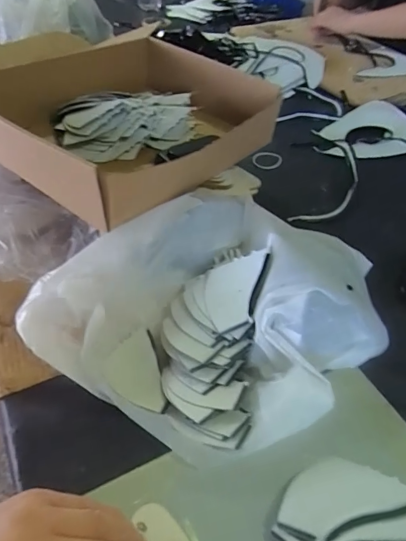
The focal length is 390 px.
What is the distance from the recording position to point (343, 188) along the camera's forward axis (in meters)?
0.621

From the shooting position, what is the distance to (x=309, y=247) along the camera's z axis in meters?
0.392

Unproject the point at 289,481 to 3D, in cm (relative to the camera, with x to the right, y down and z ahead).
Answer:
(6.7, 16.3, 30.7)

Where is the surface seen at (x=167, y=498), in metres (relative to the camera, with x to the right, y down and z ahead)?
(-0.027, 0.172, 0.302)

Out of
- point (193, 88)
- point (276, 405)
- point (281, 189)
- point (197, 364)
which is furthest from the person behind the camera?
point (281, 189)

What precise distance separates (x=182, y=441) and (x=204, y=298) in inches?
5.32

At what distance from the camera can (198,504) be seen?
0.983ft

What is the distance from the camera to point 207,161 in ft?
1.488

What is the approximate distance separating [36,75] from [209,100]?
0.780 ft

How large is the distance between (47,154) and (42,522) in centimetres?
30.9

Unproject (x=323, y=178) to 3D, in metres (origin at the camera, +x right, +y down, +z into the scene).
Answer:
(0.202, -0.154, 0.648)

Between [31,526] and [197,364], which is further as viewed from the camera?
[197,364]

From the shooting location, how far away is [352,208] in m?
0.581

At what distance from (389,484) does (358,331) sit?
11.6 centimetres

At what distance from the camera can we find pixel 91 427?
35.8 cm

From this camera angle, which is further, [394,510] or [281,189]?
[281,189]

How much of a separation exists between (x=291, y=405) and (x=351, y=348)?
2.97 inches

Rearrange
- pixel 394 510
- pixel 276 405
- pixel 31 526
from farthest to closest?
pixel 276 405 > pixel 394 510 > pixel 31 526

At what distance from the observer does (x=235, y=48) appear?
0.942m

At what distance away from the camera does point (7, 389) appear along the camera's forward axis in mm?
379

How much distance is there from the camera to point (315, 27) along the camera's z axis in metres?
1.076

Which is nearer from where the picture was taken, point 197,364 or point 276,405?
point 276,405

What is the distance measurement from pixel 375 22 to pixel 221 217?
932 mm
